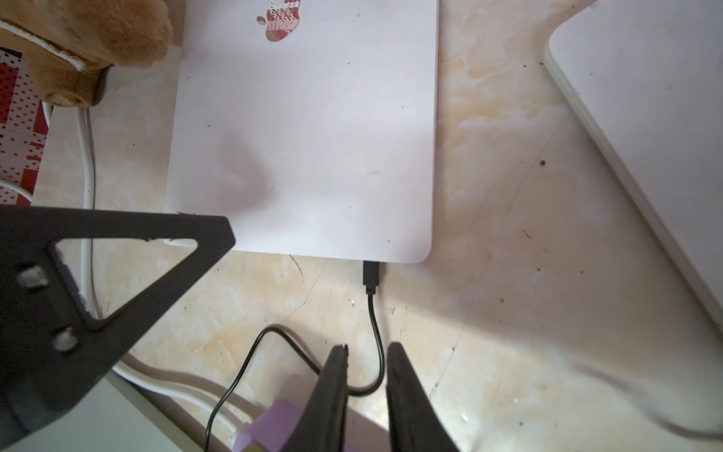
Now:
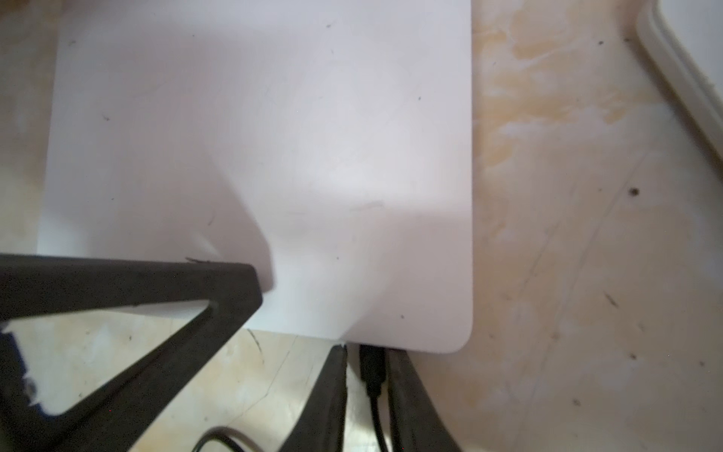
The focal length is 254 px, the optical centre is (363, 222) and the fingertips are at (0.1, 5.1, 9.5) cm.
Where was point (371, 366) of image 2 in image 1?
[369, 274]
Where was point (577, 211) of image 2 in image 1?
[506, 176]
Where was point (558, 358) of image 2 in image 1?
[491, 272]
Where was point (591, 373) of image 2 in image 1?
[512, 281]
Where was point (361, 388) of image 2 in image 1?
[363, 291]
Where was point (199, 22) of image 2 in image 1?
[267, 61]
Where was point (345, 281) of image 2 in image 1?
[352, 221]
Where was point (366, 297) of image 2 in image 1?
[366, 231]
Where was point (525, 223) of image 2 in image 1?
[472, 185]
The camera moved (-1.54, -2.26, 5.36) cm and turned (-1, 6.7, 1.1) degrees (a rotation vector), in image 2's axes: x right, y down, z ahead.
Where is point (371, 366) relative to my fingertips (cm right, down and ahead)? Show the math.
In image 1: (369, 274)
Lens distortion: small
Corrected for the turn = (369, 274) rotated by (1, -6.7, -1.1) degrees = (340, 270)
Shift in y = 270 − 366 = -96 px
Pixels from centre = 270 − 222 = 48 px
Depth = (focal length × move down − pixels from centre × move ahead) ÷ shift = (254 × (-2.26) − 48 × 5.36) ÷ (-96) = (-574.04 − 257.28) ÷ (-96) = -831.32 ÷ (-96) = 8.7 cm
Right of the camera ≈ 0.3 cm
Down from the camera ≈ 4.6 cm
From the fingertips = (right, down, depth) − fingertips = (0.3, 4.6, 8.7) − (0.1, 5.1, 9.5) = (0.2, -0.5, -0.8) cm
Is that point where the fingertips would close? yes
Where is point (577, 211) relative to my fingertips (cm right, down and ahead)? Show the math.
In image 1: (506, 176)
Lens distortion: small
Corrected for the turn = (506, 176) rotated by (1, -6.7, -1.1) degrees = (469, 172)
Shift in x = 469 − 577 = -108 px
Pixels from centre = 469 − 363 = 106 px
Depth = (focal length × move right − pixels from centre × move ahead) ÷ shift = (254 × (-1.54) − 106 × 5.36) ÷ (-108) = (-391.16 − 568.16) ÷ (-108) = -959.32 ÷ (-108) = 8.9 cm
Right of the camera = (x − centre x) × depth ÷ focal length = (577 − 363) × 8.9 ÷ 254 = 7.5 cm
Down from the camera = (y − centre y) × depth ÷ focal length = (211 − 222) × 8.9 ÷ 254 = -0.4 cm
From the fingertips = (right, down, depth) − fingertips = (7.5, -0.4, 8.9) − (0.1, 5.1, 9.5) = (7.4, -5.5, -0.6) cm
Is that point where the fingertips would close? no
